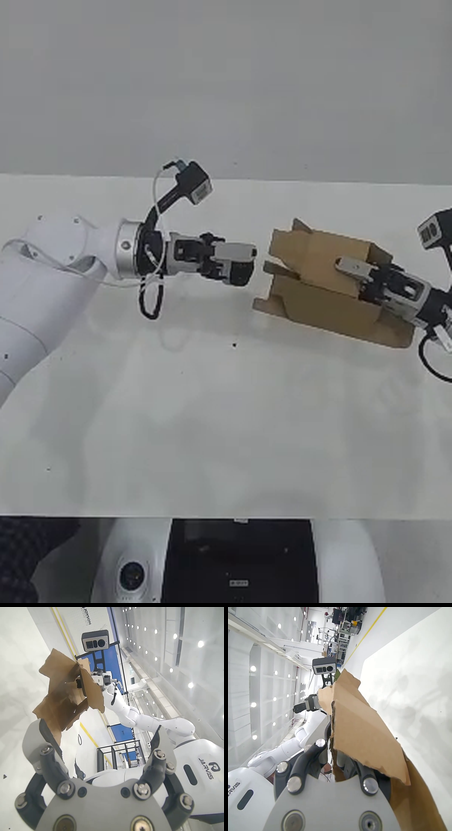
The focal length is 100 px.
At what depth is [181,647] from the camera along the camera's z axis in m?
4.051

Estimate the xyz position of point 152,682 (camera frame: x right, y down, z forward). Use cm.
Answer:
(233.3, -212.5, 600.3)

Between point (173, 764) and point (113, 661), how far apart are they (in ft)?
10.166

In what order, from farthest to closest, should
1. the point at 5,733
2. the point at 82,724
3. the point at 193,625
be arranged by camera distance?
1. the point at 193,625
2. the point at 82,724
3. the point at 5,733

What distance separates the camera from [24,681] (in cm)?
27.3

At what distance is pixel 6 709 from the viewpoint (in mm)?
208

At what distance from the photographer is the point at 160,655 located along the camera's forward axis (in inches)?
201.70

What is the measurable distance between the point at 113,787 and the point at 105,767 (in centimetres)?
290.2

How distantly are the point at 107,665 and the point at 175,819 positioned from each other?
3147 mm

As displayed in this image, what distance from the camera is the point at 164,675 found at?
17.650ft

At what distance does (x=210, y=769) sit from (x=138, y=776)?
260 millimetres

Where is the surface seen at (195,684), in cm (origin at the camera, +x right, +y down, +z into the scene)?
(323.9, -133.0, 397.6)

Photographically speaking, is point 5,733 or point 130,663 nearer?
point 5,733

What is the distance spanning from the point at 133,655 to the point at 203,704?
4927 millimetres

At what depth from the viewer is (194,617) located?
3.158 meters

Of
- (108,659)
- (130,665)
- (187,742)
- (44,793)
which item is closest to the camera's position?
(44,793)

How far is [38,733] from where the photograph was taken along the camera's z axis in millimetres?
79

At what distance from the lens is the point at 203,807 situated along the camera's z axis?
0.289 metres

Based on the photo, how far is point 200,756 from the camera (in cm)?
36.0

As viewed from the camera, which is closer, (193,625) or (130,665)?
(193,625)

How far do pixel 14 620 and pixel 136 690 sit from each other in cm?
637.8

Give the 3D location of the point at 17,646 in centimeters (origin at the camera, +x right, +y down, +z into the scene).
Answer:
(-28.3, -22.0, 26.6)

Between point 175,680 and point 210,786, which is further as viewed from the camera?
point 175,680
